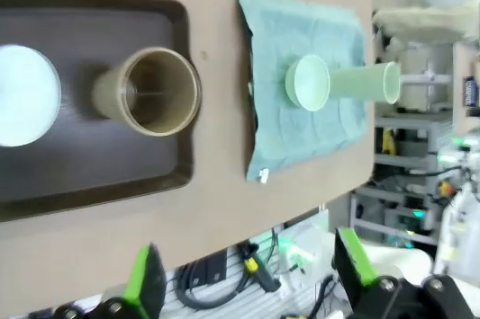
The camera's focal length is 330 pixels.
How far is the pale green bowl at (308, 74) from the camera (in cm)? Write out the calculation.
Physical size ≈ 11.0 cm
Edges: (307, 55), (307, 110)
Size in the image = 110 − 55 = 55 px
Depth = focal length × physical size / size in the image = 330 × 11.0 / 55 = 66.0 cm
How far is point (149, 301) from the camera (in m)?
0.097
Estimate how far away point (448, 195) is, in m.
2.103
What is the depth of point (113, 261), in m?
0.434
